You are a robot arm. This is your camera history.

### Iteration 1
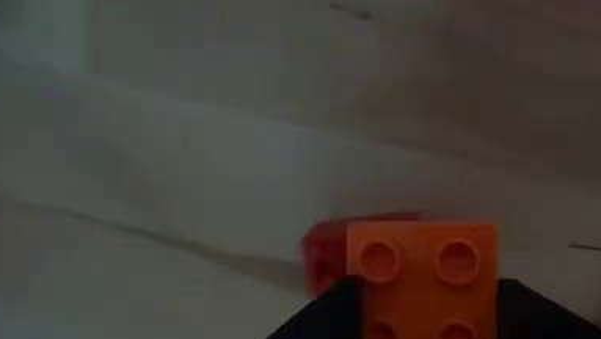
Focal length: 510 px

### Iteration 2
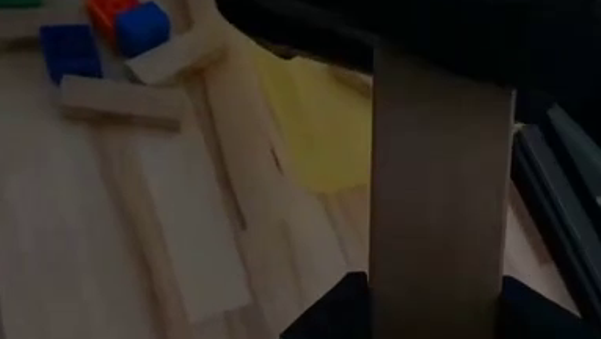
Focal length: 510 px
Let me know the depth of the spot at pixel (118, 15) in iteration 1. roughly 0.170 meters

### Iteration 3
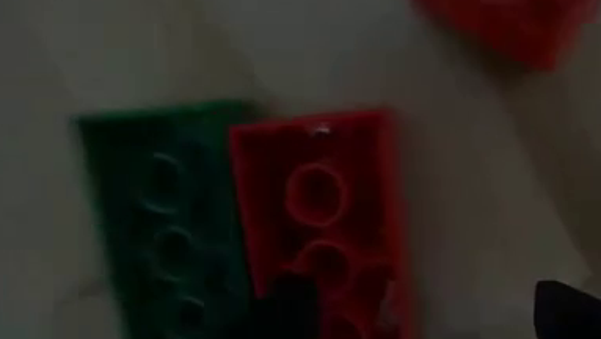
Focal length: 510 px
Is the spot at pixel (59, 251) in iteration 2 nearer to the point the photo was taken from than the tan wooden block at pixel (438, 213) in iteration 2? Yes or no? no

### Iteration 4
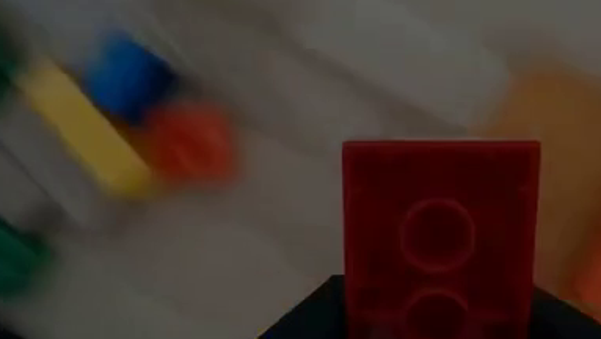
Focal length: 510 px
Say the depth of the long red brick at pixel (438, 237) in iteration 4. roughly 0.081 meters
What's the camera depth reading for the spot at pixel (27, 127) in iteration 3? roughly 0.143 meters
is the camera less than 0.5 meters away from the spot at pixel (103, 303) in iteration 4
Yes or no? yes
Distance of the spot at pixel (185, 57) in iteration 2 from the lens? roughly 0.406 meters
